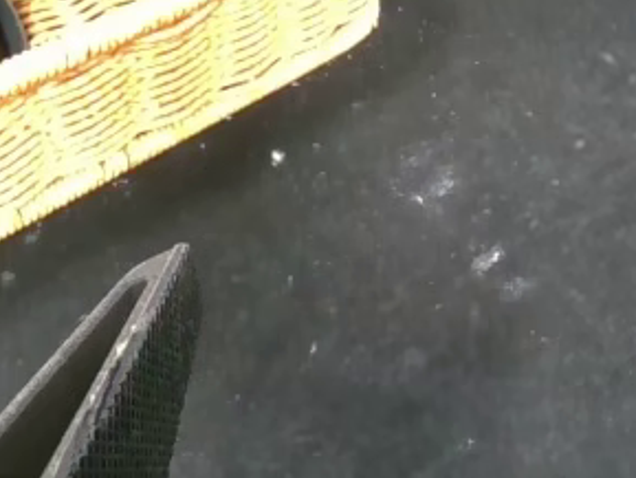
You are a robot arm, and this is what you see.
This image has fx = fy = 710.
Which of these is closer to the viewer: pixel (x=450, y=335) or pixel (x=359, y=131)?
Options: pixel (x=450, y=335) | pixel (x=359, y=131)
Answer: pixel (x=450, y=335)
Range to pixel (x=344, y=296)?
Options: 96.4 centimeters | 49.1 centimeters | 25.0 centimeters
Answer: 25.0 centimeters
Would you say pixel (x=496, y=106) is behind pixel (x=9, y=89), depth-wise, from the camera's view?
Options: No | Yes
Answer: Yes
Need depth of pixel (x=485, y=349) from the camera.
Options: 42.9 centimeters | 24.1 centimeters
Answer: 24.1 centimeters
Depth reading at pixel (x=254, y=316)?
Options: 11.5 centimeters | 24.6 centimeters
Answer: 24.6 centimeters
